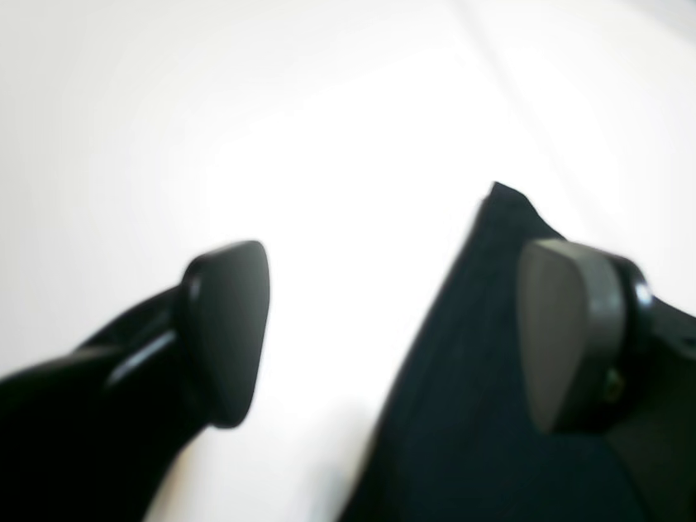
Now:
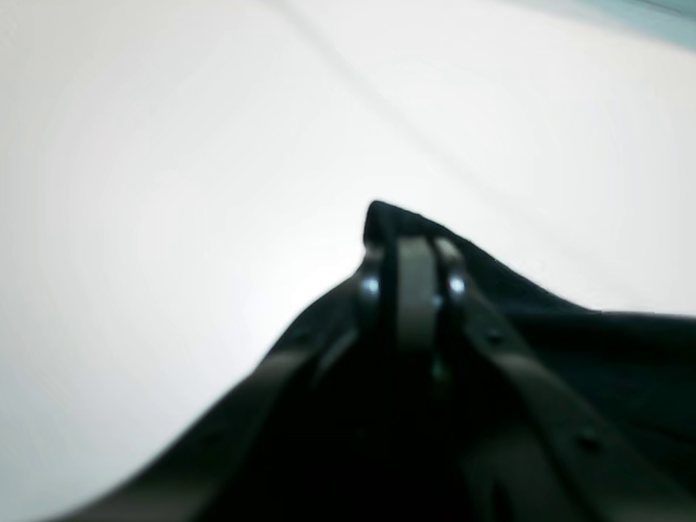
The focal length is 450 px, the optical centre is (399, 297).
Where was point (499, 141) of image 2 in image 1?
[630, 194]
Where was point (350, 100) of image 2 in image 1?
[486, 105]
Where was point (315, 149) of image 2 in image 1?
[442, 156]
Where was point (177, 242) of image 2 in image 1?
[284, 235]
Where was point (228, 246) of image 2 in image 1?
[337, 253]
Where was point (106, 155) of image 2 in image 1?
[220, 109]
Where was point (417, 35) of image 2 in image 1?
[566, 42]
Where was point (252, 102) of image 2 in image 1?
[384, 82]
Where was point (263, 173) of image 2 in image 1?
[384, 172]
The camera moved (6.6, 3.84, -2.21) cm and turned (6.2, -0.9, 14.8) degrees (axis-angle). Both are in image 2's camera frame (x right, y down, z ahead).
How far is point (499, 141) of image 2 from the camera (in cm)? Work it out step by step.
Match in image 1: (630, 194)
Lens distortion: small
Corrected for the turn = (630, 194) rotated by (-6.2, 0.9, -14.8) degrees = (606, 188)
Parallax in x = 606 - 499 = 107 px
Pixels from centre = 606 - 399 = 207 px
Depth = (focal length * move right - pixels from centre * move ahead) / parallax = (450 * 6.6 - 207 * (-2.21)) / 107 = (2970 - (-457.47)) / 107 = 3427.47 / 107 = 32.0 cm
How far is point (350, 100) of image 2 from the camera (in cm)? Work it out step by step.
Match in image 1: (486, 105)
Lens distortion: small
Corrected for the turn = (486, 105) rotated by (-6.2, 0.9, -14.8) degrees = (446, 144)
Parallax in x = 446 - 350 = 96 px
Pixels from centre = 446 - 399 = 47 px
Depth = (focal length * move right - pixels from centre * move ahead) / parallax = (450 * 6.6 - 47 * (-2.21)) / 96 = (2970 - (-103.87)) / 96 = 3073.87 / 96 = 32.0 cm
